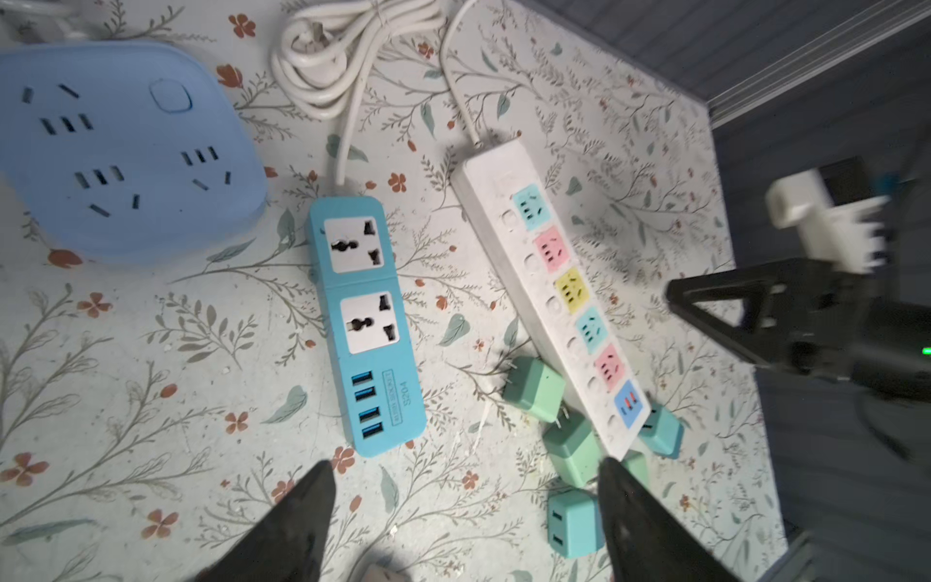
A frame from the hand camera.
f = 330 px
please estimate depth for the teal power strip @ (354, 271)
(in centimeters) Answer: 21.6 centimeters
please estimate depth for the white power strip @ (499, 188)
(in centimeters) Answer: 28.8 centimeters
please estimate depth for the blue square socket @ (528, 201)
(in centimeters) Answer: 30.3 centimeters
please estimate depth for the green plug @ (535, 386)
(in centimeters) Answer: 27.9 centimeters
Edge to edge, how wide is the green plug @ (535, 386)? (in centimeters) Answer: 5.1 centimeters
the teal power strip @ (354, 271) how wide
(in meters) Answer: 0.050 meters
